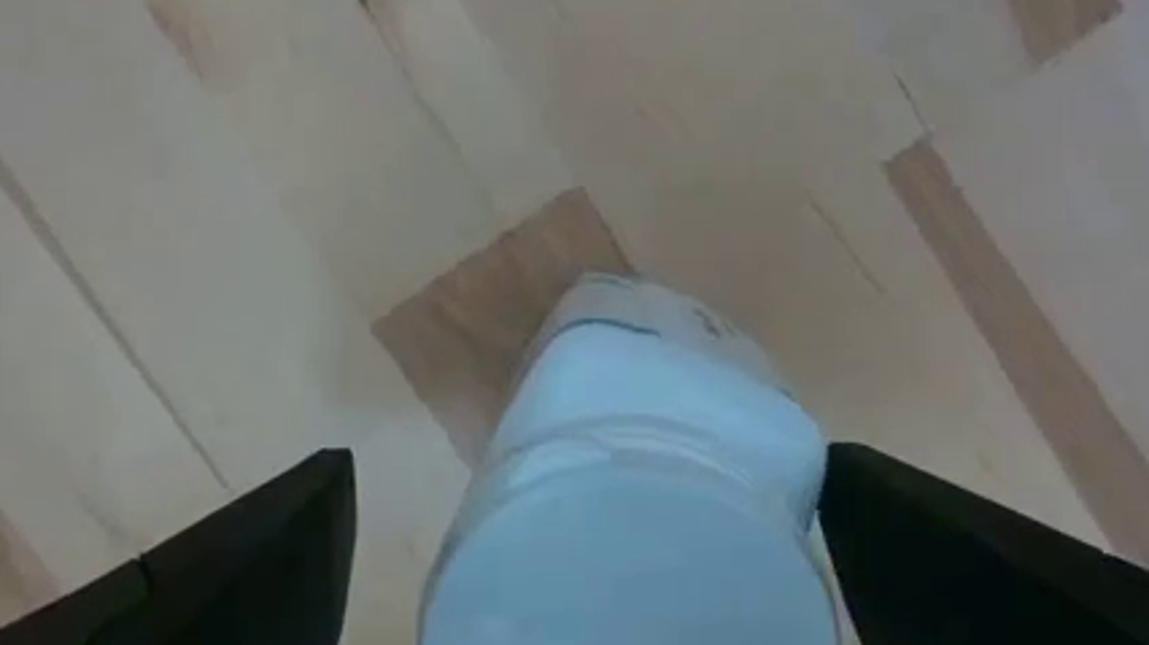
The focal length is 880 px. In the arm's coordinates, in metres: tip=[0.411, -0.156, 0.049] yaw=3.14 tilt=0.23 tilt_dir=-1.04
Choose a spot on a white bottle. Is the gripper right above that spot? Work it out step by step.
White bottle: at (635, 635)
Spot straight below the gripper: (587, 489)
Gap right in the image ≈ 0.005 m
Gap up in the image ≈ -0.004 m
Image right, in the arm's axes = (cos(yaw), sin(yaw)) = (cos(3.14), sin(3.14)) = (-1.000, 0.002)
Image up, in the arm's axes = (-sin(yaw), cos(yaw)) = (-0.002, -1.000)
Move = gap right × image right + gap up × image up = 0.005 × (-1.000, 0.002) + (-0.004) × (-0.002, -1.000) = (-0.005, 0.004) m
Goal = tip + move = (0.411, -0.156) + (-0.005, 0.004) = (0.406, -0.152) m
Length of the move = √((-0.005)² + 0.004²) = 0.006 m
Lined up (within 0.02 m)? 0.006 < 0.02, so yes
